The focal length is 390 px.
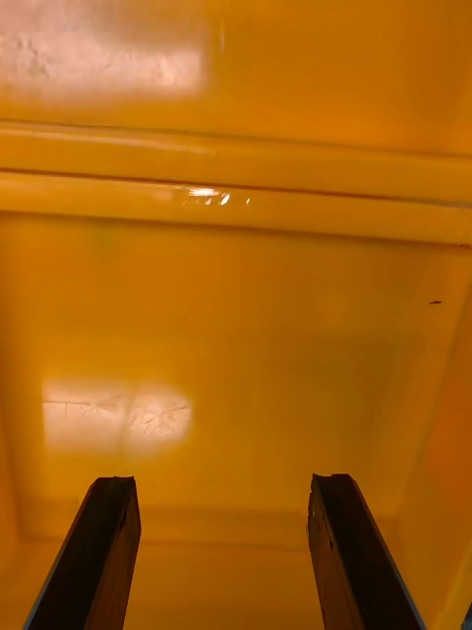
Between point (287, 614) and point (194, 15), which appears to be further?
point (287, 614)

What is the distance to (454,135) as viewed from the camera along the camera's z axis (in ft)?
0.669

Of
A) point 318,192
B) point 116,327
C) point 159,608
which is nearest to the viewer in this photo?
point 318,192

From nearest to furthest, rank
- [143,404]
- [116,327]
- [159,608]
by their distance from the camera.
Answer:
[116,327] < [143,404] < [159,608]

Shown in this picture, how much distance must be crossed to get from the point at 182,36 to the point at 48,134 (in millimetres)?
91

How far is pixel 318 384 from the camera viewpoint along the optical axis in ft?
0.850

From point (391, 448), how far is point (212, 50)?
27.8 cm

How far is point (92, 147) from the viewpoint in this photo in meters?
0.145

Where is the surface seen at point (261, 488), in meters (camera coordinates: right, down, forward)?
(0.026, 0.139, 0.292)

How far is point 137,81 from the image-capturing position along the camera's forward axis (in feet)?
0.634

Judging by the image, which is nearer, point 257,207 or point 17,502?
point 257,207

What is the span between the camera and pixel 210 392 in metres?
0.260

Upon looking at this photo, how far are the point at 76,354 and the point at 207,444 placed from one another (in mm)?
111

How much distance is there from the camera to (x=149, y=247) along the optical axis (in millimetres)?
224

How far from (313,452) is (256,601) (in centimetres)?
12.7

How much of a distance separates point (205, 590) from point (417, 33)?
1.262 ft

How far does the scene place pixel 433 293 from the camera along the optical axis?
23.7cm

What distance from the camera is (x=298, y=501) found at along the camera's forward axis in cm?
29.7

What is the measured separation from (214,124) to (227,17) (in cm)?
4.8

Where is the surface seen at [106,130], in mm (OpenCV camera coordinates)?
(-49, -72, 157)

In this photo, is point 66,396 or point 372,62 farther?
point 66,396

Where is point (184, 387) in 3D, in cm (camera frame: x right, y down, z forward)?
(-2.8, 5.5, 25.8)

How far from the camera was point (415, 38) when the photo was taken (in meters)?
0.188
